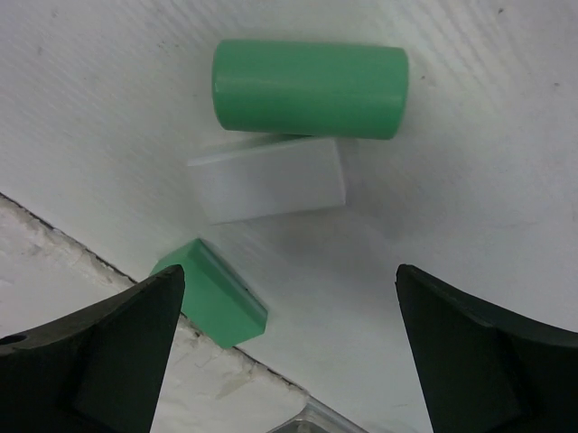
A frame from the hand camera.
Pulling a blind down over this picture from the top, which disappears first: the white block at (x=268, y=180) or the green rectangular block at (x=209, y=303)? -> the white block
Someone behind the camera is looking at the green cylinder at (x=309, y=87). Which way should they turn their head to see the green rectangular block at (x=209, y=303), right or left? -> left
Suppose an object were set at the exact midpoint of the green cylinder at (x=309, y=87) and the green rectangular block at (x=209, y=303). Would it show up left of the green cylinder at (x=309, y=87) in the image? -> yes
